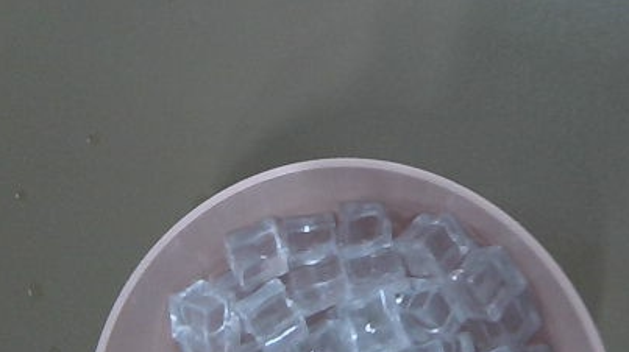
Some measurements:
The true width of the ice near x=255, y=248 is 2.4 cm.
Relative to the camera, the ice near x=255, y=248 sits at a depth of 31.8 cm.
